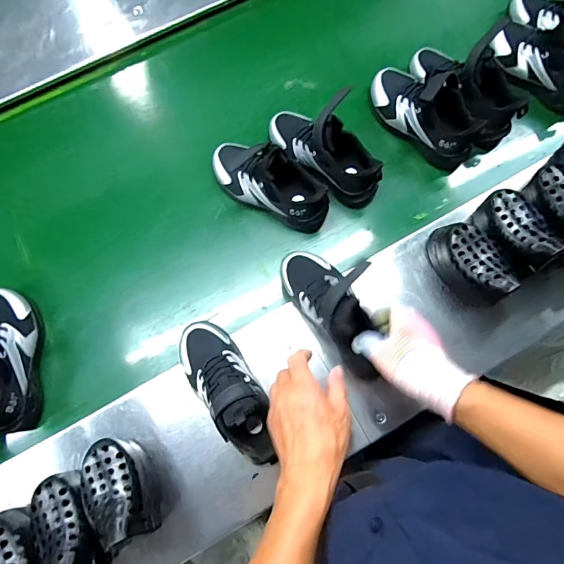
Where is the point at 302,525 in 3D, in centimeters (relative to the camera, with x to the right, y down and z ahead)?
(1.8, 21.3, 34.4)

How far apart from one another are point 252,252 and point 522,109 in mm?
489

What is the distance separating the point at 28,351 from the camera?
1.951 feet

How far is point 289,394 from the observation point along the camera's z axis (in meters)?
0.42

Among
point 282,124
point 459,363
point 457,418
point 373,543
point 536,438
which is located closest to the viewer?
point 373,543

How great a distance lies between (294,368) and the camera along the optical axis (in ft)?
1.45

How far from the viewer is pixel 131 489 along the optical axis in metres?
0.47

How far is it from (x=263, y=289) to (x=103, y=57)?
541mm

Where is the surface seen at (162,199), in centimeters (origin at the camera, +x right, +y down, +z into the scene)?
(-22.9, -15.9, 76.0)

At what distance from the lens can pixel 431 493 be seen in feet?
1.12

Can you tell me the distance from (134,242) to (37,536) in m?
0.47

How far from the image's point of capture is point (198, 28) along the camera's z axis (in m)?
0.75

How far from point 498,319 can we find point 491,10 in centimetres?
61.4

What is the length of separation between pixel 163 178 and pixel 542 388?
3.061 feet

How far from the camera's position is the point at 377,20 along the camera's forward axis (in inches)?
30.03

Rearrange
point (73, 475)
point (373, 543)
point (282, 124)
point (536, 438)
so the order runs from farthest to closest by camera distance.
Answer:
point (282, 124)
point (73, 475)
point (536, 438)
point (373, 543)

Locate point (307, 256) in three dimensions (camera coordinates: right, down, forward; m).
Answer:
(0.038, -0.038, 0.590)

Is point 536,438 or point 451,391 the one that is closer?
point 536,438

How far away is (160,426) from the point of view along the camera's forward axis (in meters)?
0.57

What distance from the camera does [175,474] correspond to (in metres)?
0.56

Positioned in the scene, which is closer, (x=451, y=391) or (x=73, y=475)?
(x=451, y=391)

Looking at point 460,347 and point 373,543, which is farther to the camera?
point 460,347

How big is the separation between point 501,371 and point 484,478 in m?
0.63
